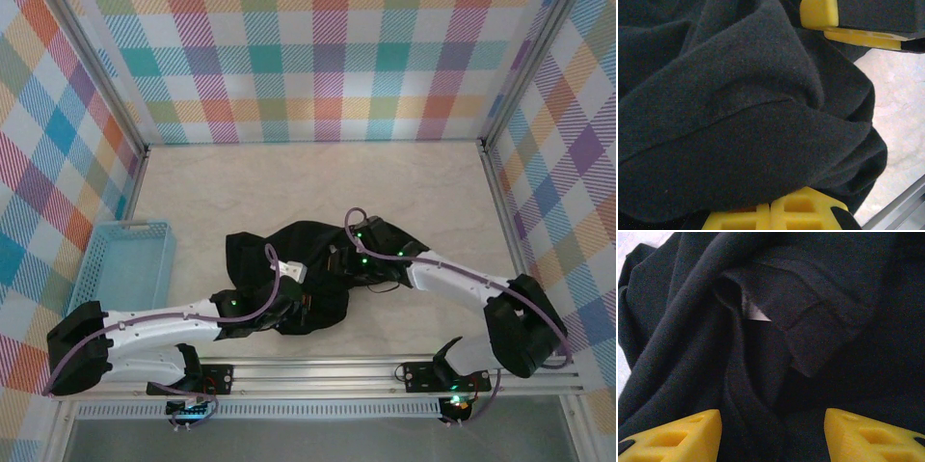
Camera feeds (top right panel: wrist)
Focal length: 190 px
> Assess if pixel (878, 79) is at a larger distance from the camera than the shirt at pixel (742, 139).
yes
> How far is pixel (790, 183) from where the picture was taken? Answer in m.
0.063
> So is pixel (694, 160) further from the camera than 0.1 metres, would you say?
no
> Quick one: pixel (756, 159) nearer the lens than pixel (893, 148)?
yes
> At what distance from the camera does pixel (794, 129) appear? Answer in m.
0.066
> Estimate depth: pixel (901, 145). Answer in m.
0.256
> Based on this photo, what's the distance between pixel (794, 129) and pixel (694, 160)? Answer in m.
0.035
